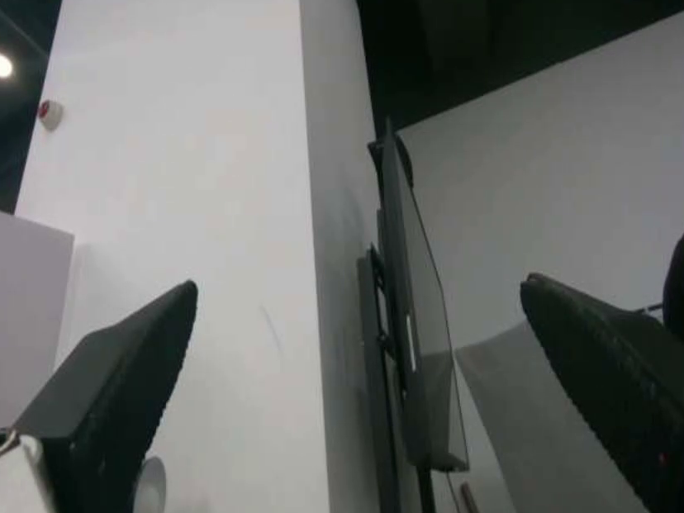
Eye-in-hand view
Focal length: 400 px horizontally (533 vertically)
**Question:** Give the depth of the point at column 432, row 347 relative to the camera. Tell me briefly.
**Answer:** Roughly 0.94 metres from the viewpoint.

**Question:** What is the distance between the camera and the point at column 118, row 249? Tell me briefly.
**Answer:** Close to 1.18 metres.

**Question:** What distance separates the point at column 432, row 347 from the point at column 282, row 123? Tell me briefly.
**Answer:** It's about 0.58 metres.

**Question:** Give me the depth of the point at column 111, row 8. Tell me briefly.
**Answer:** Approximately 1.53 metres.

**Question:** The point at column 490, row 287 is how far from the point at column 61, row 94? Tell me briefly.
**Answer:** That's roughly 2.38 metres.

